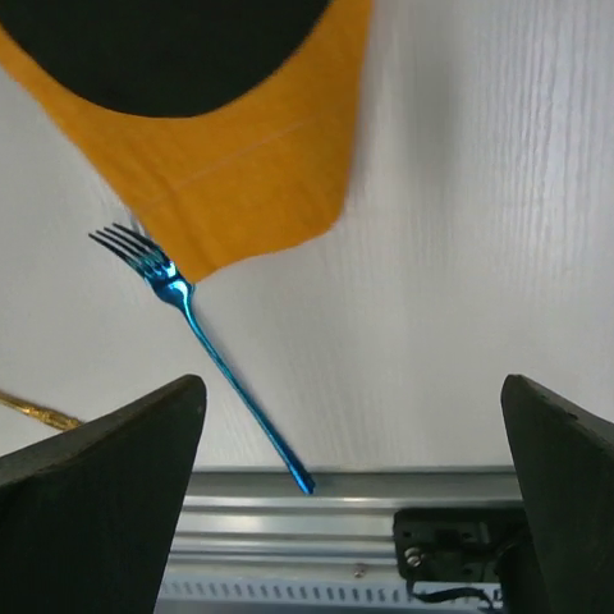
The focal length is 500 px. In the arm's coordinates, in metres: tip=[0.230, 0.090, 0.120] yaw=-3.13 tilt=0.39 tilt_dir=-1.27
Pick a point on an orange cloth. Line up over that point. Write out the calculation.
Orange cloth: at (243, 179)
Spot straight below the gripper: (380, 245)
Offset right in the picture ~ -0.064 m
Offset up in the picture ~ 0.031 m
Picture right, in the arm's axes = (cos(yaw), sin(yaw)) = (cos(-3.13), sin(-3.13)) = (-1.000, -0.012)
Picture up, in the arm's axes = (-sin(yaw), cos(yaw)) = (0.012, -1.000)
Move = offset right * picture right + offset up * picture up = -0.064 * (-1.000, -0.012) + 0.031 * (0.012, -1.000) = (0.064, -0.030) m
Goal = tip + move = (0.230, 0.090) + (0.064, -0.030) = (0.294, 0.060) m
Distance to move = sqrt(0.064**2 + (-0.030)**2) = 0.071 m
Lined up before moving (within 0.02 m)? 0.071 >= 0.02, so no
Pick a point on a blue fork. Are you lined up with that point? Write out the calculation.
Blue fork: at (127, 243)
Spot straight below the gripper: (380, 245)
Offset right in the picture ~ -0.131 m
Offset up in the picture ~ -0.005 m
Picture right, in the arm's axes = (cos(yaw), sin(yaw)) = (cos(-3.13), sin(-3.13)) = (-1.000, -0.012)
Picture up, in the arm's axes = (-sin(yaw), cos(yaw)) = (0.012, -1.000)
Move = offset right * picture right + offset up * picture up = -0.131 * (-1.000, -0.012) + (-0.005) * (0.012, -1.000) = (0.131, 0.007) m
Goal = tip + move = (0.230, 0.090) + (0.131, 0.007) = (0.361, 0.097) m
Distance to move = sqrt(0.131**2 + 0.007**2) = 0.131 m
Lined up (within 0.02 m)? 0.131 >= 0.02, so no
